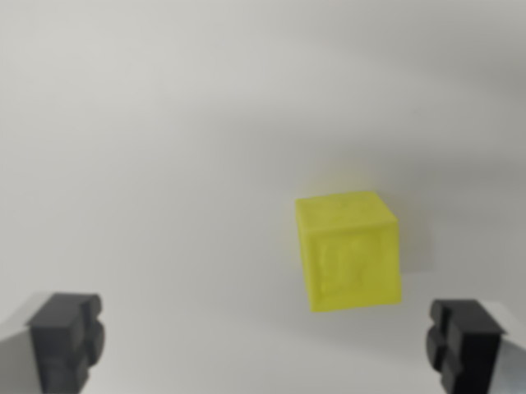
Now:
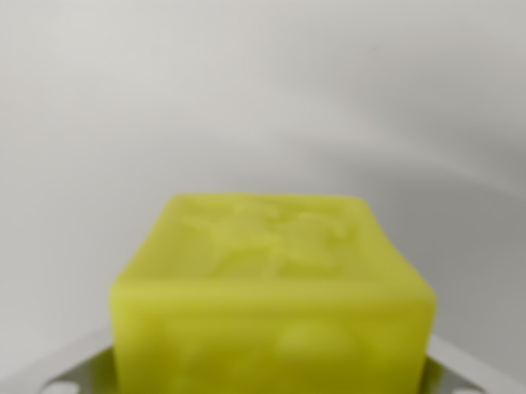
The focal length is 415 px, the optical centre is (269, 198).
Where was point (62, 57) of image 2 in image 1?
[152, 160]
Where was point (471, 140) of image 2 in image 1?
[511, 174]
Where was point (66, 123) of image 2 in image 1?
[161, 213]
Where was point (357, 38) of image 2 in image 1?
[400, 106]
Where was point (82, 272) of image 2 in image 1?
[188, 331]
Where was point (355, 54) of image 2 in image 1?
[400, 119]
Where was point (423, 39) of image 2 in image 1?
[458, 98]
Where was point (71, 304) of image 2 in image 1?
[182, 358]
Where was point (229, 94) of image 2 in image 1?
[295, 168]
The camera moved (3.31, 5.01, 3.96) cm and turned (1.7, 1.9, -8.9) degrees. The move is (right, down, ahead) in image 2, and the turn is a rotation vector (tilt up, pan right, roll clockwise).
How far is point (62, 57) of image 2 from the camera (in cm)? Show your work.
In image 1: (152, 160)
Lens distortion: small
Corrected for the turn = (152, 160) rotated by (-1.7, -1.9, 8.9) degrees = (144, 153)
Shift in y = 153 - 57 = 96 px
Pixels from centre = 153 - 198 = -45 px
Depth = (focal length * move down - pixels from centre * move ahead) / shift = (415 * 5.01 - (-45) * 3.96) / 96 = (2079.15 - (-178.2)) / 96 = 2257.35 / 96 = 23.5 cm
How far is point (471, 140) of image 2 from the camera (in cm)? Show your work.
In image 1: (511, 174)
Lens distortion: small
Corrected for the turn = (511, 174) rotated by (-1.7, -1.9, 8.9) degrees = (493, 223)
Shift in y = 223 - 140 = 83 px
Pixels from centre = 223 - 198 = 25 px
Depth = (focal length * move down - pixels from centre * move ahead) / shift = (415 * 5.01 - 25 * 3.96) / 83 = (2079.15 - 99) / 83 = 1980.15 / 83 = 23.9 cm
